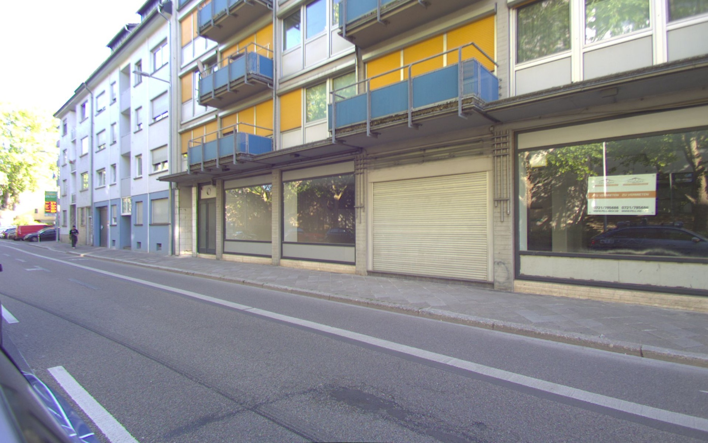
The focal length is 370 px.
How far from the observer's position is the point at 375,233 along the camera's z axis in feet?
34.0

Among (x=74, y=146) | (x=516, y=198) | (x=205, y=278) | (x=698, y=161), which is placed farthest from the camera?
(x=74, y=146)

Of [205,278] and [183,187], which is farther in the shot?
[183,187]

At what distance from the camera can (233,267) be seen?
13564 millimetres

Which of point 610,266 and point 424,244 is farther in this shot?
point 424,244

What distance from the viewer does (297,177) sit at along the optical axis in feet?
41.2

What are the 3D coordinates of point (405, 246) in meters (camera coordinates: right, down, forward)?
(1.50, 0.67, 9.67)

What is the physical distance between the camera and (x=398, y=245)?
9.80 metres

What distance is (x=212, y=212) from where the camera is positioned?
16.5 meters

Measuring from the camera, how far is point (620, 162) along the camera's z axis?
38.4 feet

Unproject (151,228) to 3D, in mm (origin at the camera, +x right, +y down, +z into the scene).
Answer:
(-11164, 458, 20812)

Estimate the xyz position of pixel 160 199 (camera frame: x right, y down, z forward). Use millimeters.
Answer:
(-10330, -1091, 20167)

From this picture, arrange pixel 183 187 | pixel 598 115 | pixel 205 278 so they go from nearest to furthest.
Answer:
pixel 598 115 → pixel 205 278 → pixel 183 187

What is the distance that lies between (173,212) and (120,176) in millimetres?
9053

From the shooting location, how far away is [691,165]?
989 centimetres

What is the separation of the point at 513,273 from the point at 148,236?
20.0m

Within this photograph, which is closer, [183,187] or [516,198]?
[516,198]

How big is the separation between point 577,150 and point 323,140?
20.1ft

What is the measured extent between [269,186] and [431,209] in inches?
284

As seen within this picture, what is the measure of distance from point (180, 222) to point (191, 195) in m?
1.47

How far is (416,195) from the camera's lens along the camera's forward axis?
946cm

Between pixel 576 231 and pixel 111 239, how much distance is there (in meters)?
27.7

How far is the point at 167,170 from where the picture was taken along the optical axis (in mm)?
19276
